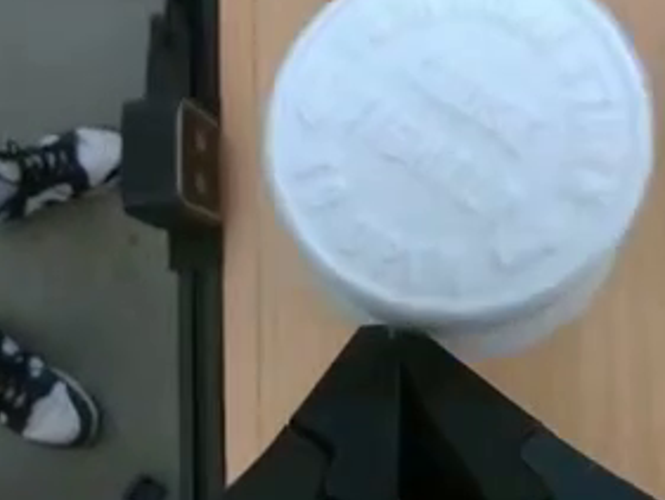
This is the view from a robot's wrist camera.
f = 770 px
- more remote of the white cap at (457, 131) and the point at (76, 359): point at (76, 359)
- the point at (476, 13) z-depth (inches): 3.4
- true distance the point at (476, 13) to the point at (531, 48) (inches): 0.3
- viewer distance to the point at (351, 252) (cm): 8.5
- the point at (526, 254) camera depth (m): 0.083
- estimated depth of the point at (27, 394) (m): 1.046
